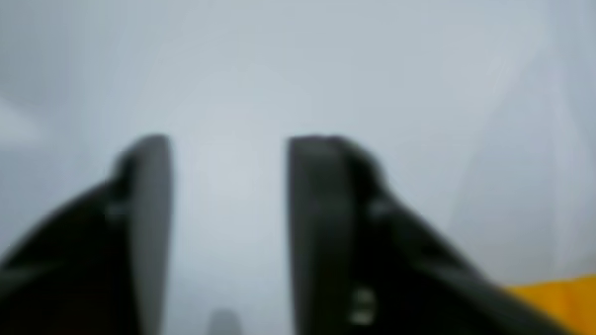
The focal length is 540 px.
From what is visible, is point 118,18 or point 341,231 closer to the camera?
point 341,231

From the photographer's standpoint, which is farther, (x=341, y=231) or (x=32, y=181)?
(x=32, y=181)

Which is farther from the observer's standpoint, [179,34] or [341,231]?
[179,34]

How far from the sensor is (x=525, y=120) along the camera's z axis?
0.237 meters

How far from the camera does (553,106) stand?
0.775 feet

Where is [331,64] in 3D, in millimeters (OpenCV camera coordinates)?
(15, -48, 257)

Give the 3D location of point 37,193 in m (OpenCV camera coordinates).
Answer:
(-0.138, 0.013, 0.270)

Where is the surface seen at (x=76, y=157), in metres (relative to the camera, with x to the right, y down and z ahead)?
(-0.116, -0.005, 0.271)

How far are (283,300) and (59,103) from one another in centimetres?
15.9

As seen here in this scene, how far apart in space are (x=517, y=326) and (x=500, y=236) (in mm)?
171

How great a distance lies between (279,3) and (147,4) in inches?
2.82

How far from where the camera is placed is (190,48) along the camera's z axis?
0.893ft

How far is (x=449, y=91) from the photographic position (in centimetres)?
24.5

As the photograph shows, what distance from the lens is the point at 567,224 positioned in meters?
0.226

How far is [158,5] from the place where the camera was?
281mm

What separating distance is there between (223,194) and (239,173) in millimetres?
12

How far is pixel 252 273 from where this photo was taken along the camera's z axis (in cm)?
24.5

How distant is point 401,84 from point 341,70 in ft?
0.092

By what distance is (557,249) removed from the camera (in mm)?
225

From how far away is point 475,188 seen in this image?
0.235m

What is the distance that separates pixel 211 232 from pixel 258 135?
0.168 ft
